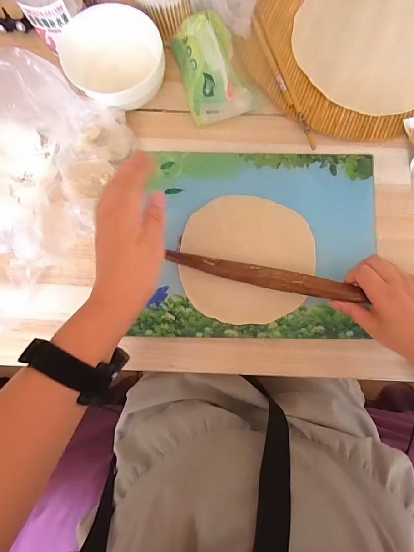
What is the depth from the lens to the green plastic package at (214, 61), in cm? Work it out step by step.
Opposite edges: (187, 18), (229, 119)
Real span across the view ≈ 14.5 cm
Span in the image = √((229 - 187)² + (119 - 18)²) = 109 px
Focal length ≈ 320 px
Depth = focal length · real span / span in the image = 320 · 14.5 / 109 = 42.6 cm
